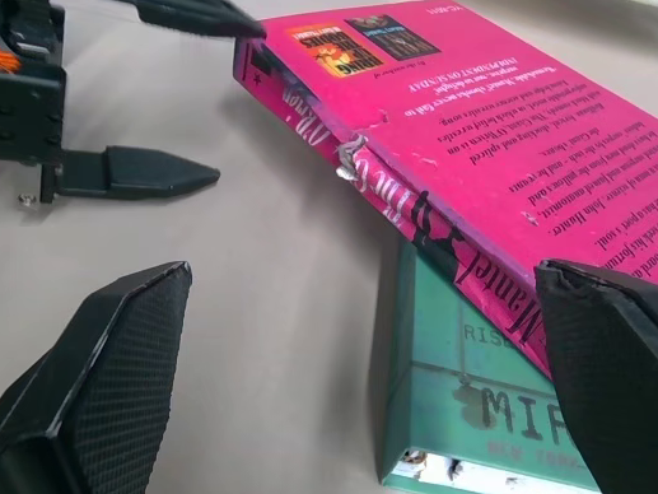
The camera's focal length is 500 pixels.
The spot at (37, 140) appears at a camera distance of 6.9 in.
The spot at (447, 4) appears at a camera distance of 12.8 in.
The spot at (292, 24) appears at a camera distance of 10.2 in.
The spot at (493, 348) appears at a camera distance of 7.2 in.
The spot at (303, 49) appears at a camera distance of 9.7 in.
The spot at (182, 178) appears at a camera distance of 9.4 in.
